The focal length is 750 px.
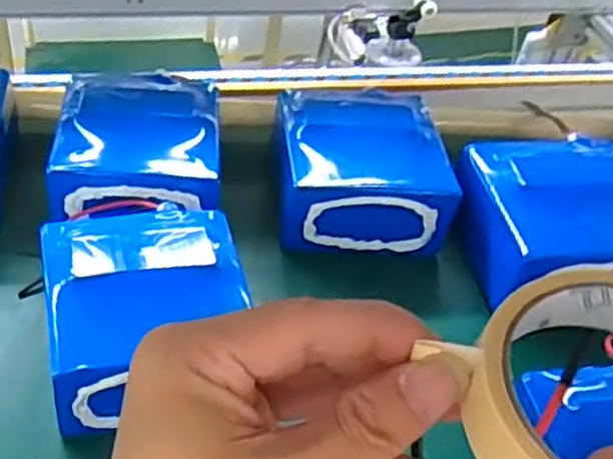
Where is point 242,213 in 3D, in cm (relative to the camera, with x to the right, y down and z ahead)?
(-6.3, -1.3, 72.6)

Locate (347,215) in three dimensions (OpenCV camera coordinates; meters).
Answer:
(0.031, -0.009, 0.642)

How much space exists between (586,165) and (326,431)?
0.524 m

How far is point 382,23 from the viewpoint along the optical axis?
1389 millimetres

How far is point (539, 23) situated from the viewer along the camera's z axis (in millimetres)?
1696

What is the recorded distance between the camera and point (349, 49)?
140.9 cm

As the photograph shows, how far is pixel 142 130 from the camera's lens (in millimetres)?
649

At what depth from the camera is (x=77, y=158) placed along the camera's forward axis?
594mm

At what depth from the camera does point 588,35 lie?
158.7cm

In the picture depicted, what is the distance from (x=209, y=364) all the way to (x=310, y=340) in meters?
0.030

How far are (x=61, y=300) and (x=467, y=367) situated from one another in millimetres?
347

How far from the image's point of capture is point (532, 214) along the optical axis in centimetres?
61.9

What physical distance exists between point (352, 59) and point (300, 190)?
2.697 feet

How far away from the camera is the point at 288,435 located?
200 mm

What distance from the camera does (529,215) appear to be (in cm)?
61.8

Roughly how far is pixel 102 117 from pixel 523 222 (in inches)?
13.86

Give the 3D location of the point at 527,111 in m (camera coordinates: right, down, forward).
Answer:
(0.216, -0.113, 0.821)

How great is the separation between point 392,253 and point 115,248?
261 millimetres
